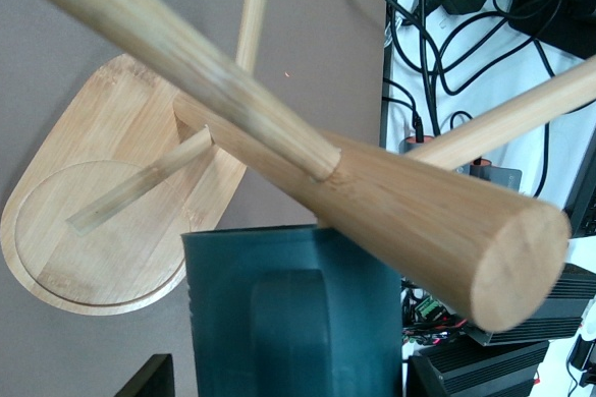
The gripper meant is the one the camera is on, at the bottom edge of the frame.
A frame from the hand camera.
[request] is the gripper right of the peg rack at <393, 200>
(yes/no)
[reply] no
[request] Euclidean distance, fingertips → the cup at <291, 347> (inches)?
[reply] 2.7 inches
